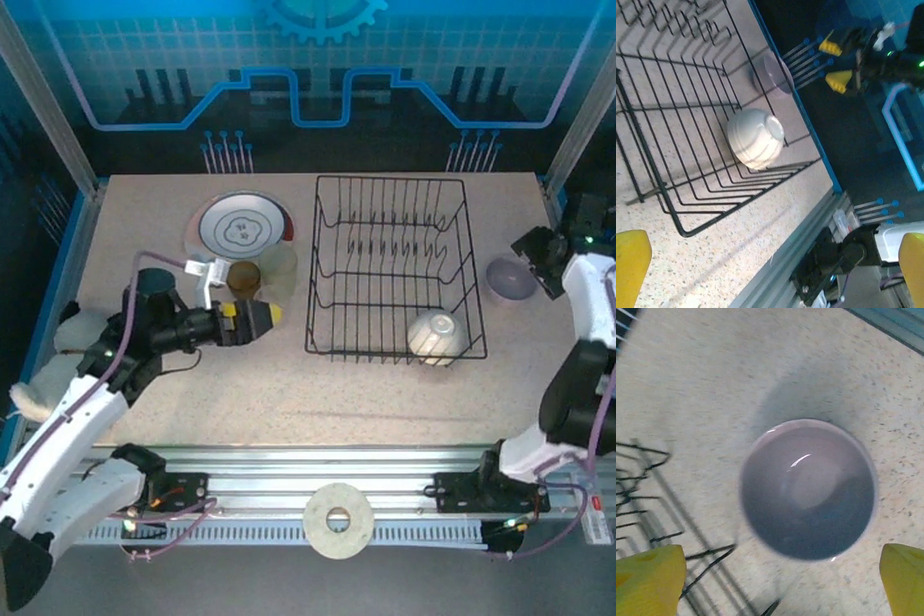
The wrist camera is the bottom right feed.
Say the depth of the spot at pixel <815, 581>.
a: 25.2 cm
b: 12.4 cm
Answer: a
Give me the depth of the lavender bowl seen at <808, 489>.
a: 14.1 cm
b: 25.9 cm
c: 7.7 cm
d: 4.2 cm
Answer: b
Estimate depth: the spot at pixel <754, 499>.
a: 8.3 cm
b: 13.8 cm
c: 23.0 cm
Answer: c
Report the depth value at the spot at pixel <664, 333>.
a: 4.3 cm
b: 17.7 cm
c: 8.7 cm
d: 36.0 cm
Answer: d
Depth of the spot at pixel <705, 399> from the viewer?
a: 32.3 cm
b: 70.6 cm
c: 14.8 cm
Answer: a
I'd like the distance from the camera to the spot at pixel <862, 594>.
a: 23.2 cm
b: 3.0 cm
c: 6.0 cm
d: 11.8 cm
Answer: a
